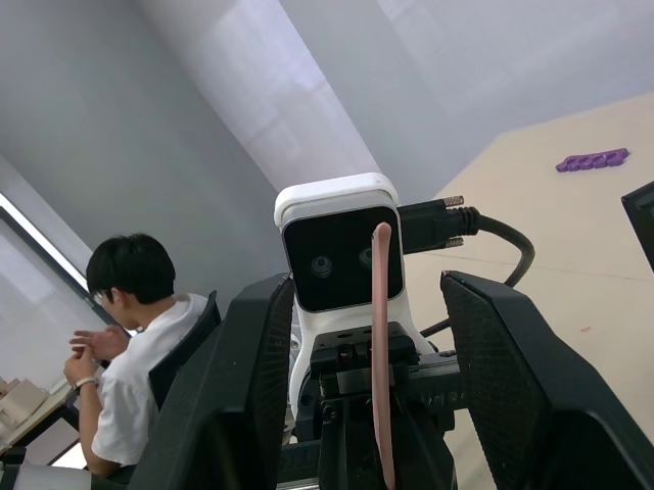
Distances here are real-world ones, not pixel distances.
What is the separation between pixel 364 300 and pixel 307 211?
0.041 m

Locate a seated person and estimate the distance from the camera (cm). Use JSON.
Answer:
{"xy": [138, 347], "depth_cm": 105.5}

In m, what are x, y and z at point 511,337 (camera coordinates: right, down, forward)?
(0.031, 0.016, 0.067)

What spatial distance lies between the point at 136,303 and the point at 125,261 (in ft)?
0.400

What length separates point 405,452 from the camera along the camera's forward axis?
0.327 ft

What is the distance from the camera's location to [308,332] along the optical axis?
15.9 centimetres

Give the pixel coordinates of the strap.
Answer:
(380, 337)

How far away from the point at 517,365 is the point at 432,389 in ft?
0.241

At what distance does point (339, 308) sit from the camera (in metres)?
0.155

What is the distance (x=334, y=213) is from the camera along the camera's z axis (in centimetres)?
13.9

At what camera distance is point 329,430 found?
116mm

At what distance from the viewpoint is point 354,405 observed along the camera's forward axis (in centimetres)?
12.0

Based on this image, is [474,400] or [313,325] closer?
[474,400]

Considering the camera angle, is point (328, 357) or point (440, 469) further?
point (328, 357)

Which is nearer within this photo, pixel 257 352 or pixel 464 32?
pixel 257 352

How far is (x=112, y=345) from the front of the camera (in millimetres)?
1144

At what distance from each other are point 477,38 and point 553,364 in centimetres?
101.7

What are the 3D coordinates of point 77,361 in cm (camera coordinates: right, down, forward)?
(-67.3, 31.9, 107.8)

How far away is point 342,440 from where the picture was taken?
4.24 inches
